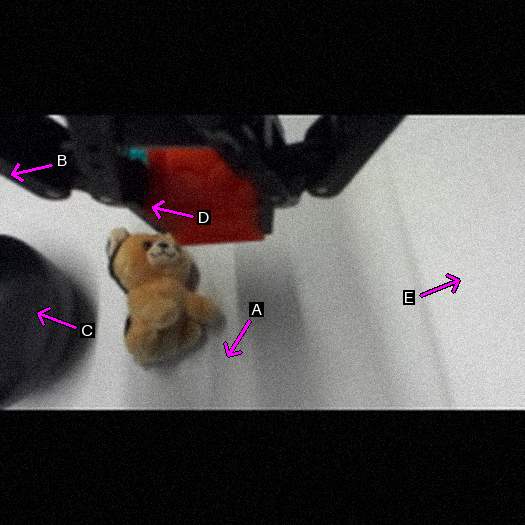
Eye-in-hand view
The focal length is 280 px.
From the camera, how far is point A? It's 28.1 cm away.
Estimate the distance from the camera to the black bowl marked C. Roughly 31.0 cm.
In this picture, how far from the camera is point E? That's 28.0 cm.
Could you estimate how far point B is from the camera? Point B sits about 10.1 cm away.
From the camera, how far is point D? Roughly 12.5 cm.
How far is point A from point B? Close to 22.7 cm.
